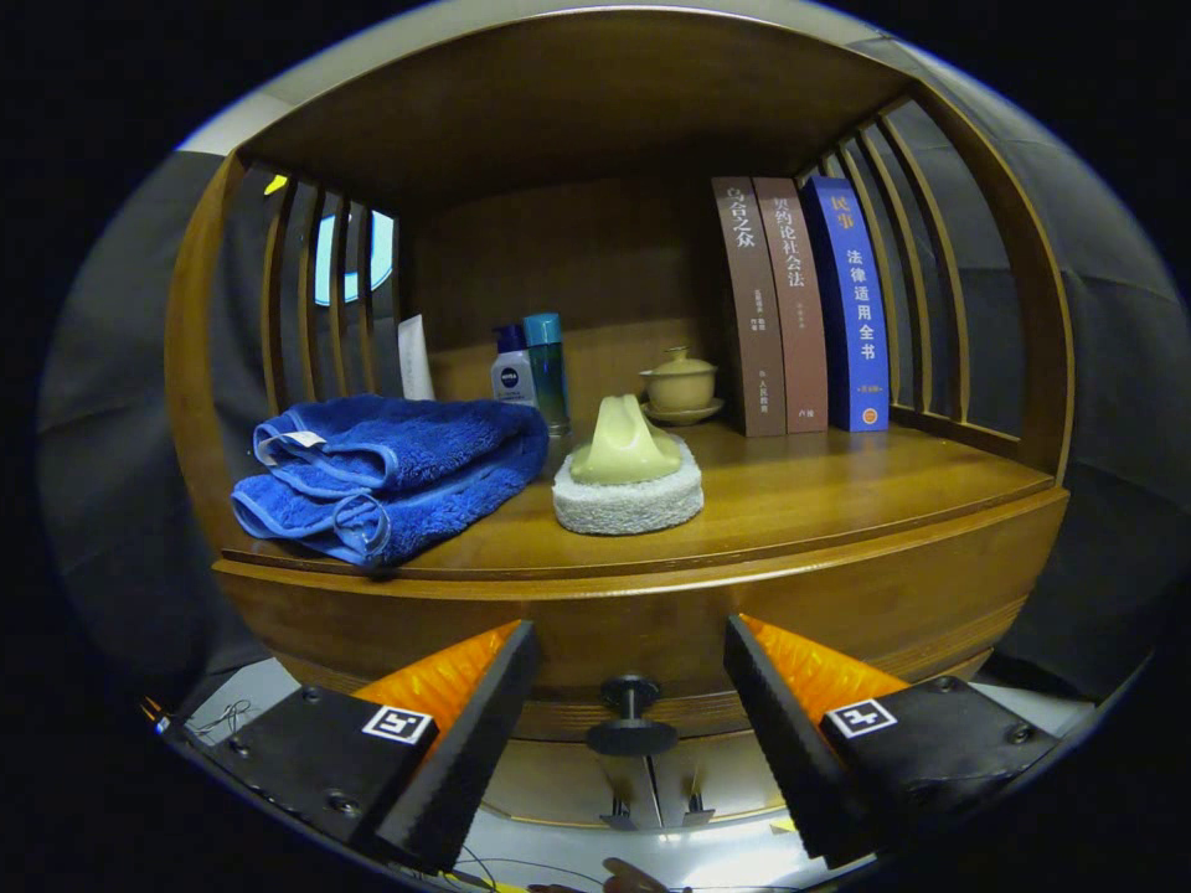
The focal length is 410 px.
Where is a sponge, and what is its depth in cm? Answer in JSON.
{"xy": [612, 510], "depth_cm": 17.2}
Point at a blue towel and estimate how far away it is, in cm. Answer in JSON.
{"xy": [380, 485], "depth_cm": 17.0}
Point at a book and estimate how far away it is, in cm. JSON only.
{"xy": [844, 256], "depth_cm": 26.1}
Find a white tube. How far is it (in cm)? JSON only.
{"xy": [413, 342], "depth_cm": 37.8}
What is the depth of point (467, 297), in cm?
44.3
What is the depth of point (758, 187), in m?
0.263
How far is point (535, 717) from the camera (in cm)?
13.8
